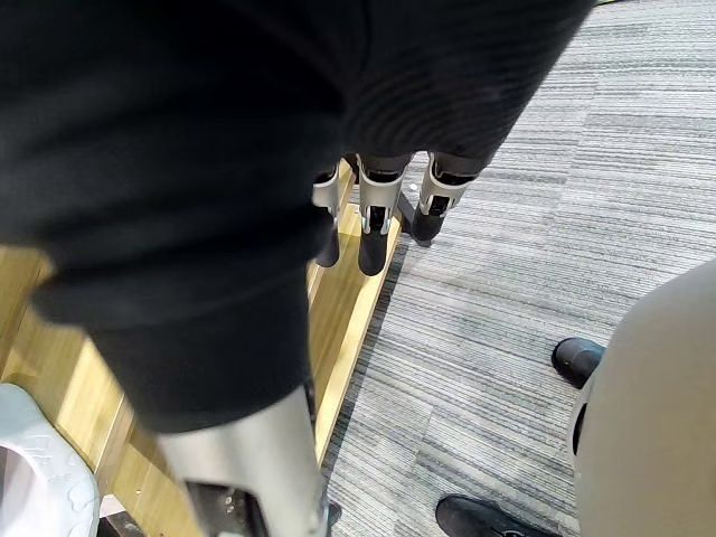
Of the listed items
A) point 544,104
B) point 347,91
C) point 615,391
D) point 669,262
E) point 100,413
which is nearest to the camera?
point 347,91

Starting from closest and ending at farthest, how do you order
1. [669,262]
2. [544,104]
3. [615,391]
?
[615,391] < [669,262] < [544,104]

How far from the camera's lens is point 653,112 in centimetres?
50.1

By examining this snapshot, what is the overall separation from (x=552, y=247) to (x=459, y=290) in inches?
6.07

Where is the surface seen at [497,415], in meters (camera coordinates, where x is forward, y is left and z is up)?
(0.514, -0.227, -0.205)

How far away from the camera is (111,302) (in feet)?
0.15

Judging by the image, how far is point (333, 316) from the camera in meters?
0.57

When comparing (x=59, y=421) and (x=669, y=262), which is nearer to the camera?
(x=59, y=421)

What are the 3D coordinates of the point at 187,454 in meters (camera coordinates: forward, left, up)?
(0.057, 0.027, -0.029)

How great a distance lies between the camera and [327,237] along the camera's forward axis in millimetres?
61

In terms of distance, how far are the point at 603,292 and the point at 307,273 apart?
56.4 centimetres

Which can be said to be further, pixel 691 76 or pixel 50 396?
pixel 691 76

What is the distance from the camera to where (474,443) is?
52.1 cm

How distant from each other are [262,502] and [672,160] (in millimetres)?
673

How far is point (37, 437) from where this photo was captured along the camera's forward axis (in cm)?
27.2

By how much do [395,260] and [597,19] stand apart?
53.7 cm

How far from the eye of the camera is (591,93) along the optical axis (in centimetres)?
54.8

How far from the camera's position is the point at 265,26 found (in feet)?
0.13

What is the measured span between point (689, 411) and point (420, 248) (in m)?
0.52

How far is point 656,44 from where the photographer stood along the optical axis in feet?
1.70

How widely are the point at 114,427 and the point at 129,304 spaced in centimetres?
28.2

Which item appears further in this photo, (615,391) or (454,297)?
(454,297)

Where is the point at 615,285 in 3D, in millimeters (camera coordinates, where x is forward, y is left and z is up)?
(477, -380, -6)
